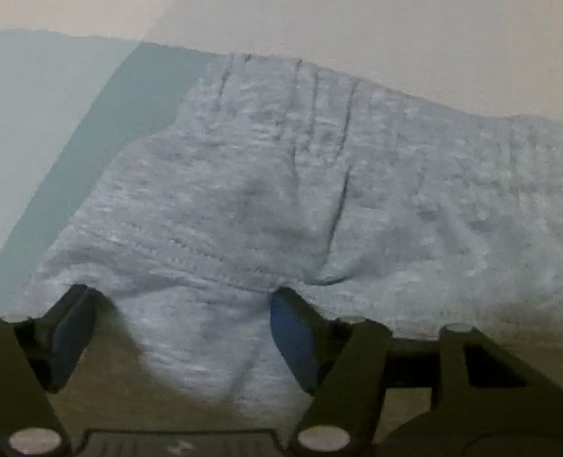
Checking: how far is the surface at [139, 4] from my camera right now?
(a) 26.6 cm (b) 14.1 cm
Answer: (a) 26.6 cm
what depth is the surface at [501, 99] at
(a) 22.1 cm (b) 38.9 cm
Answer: (a) 22.1 cm
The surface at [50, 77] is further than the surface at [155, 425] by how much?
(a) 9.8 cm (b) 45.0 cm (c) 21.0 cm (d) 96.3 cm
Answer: (a) 9.8 cm
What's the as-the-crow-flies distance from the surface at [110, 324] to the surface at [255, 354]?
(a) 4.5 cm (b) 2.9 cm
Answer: (a) 4.5 cm
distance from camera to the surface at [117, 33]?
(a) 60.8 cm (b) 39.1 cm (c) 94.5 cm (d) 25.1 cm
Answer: (d) 25.1 cm
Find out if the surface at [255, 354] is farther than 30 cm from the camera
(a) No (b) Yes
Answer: (a) No
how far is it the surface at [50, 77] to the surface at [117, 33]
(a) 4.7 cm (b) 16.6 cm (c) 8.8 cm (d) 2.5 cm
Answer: (a) 4.7 cm
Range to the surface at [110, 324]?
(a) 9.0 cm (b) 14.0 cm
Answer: (b) 14.0 cm
